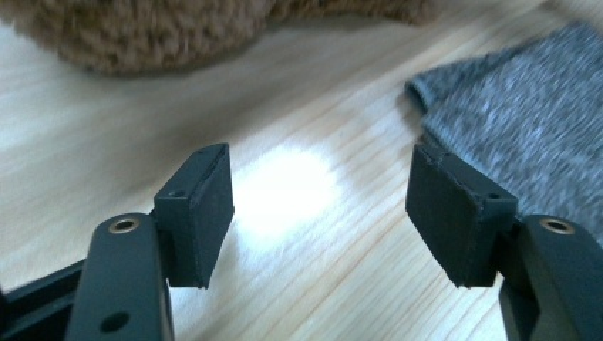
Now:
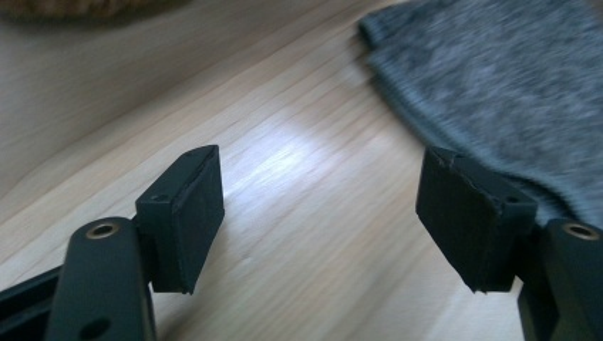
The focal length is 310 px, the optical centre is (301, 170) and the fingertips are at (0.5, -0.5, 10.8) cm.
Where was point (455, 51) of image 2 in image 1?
[507, 115]
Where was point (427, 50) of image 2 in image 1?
[479, 114]
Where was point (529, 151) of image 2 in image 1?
[590, 220]
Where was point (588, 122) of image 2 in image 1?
out of view
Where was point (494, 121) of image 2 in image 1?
[549, 186]
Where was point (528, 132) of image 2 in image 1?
[585, 199]
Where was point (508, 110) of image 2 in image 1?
[560, 172]
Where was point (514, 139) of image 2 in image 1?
[571, 207]
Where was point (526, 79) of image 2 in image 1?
[578, 139]
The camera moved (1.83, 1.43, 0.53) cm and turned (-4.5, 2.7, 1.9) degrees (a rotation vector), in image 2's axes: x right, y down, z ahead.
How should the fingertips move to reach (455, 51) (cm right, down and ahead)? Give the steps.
In image 1: (507, 115)
Lens distortion: small
Corrected for the turn = (507, 115) rotated by (4.5, -2.7, -1.9) degrees = (488, 85)
Disparity in y = 85 - 51 = 34 px
Pixels from centre = 85 - 170 = -85 px
Depth = (focal length * move down - pixels from centre * move ahead) / disparity = (310 * 1.43 - (-85) * 0.53) / 34 = (443.3 - (-45.05)) / 34 = 488.35 / 34 = 14.4 cm
Right of the camera = (x - centre x) * depth / focal length = (455 - 301) * 14.4 / 310 = 7.2 cm
Down from the camera = (y - centre y) * depth / focal length = (51 - 170) * 14.4 / 310 = -5.5 cm
From the fingertips = (right, down, depth) - fingertips = (7.2, -5.5, 14.4) - (0.5, -0.5, 10.8) = (6.7, -5.0, 3.6) cm
Between the fingers? no
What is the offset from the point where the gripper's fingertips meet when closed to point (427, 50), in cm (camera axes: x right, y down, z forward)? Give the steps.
In image 1: (479, 114)
Lens distortion: small
Corrected for the turn = (479, 114) rotated by (4.5, -2.7, -1.9) degrees = (461, 85)
Disparity in y = 85 - 50 = 35 px
Pixels from centre = 85 - 170 = -85 px
Depth = (focal length * move down - pixels from centre * move ahead) / disparity = (310 * 1.43 - (-85) * 0.53) / 35 = (443.3 - (-45.05)) / 35 = 488.35 / 35 = 14.0 cm
Right of the camera = (x - centre x) * depth / focal length = (427 - 301) * 14.0 / 310 = 5.7 cm
Down from the camera = (y - centre y) * depth / focal length = (50 - 170) * 14.0 / 310 = -5.4 cm
From the fingertips = (right, down, depth) - fingertips = (5.7, -5.4, 14.0) - (0.5, -0.5, 10.8) = (5.2, -4.9, 3.2) cm
Between the fingers? no
